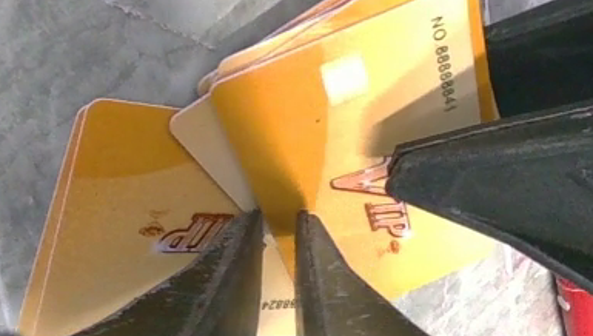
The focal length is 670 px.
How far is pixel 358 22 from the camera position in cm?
12.7

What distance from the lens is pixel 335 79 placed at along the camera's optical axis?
0.132m

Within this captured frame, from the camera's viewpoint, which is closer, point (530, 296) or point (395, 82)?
point (395, 82)

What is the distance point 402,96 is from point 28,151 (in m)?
0.074

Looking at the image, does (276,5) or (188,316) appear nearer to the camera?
(188,316)

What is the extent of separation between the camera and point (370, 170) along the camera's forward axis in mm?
148

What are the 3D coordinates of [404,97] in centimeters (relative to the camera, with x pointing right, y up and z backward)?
(2.3, 1.5, -13.9)

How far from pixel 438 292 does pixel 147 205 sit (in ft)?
0.366

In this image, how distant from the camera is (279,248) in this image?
0.157 m

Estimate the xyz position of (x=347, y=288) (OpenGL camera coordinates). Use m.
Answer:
(0.007, -0.018, -0.097)

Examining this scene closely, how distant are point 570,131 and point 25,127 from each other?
0.321 feet

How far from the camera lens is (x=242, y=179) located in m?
0.144

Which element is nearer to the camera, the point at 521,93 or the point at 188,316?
the point at 188,316

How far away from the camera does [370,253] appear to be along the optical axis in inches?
6.53

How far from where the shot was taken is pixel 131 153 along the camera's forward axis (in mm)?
129

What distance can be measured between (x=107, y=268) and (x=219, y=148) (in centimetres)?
3.4

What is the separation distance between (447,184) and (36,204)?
79mm

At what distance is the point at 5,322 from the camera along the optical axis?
0.427ft

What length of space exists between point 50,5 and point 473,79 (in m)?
0.084

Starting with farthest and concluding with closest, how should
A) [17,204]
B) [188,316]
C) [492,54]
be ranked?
[492,54]
[17,204]
[188,316]

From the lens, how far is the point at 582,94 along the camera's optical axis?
142 millimetres

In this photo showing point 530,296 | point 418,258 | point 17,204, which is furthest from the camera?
point 530,296

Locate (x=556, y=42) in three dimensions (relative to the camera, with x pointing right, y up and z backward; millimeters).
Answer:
(54, 26, -137)
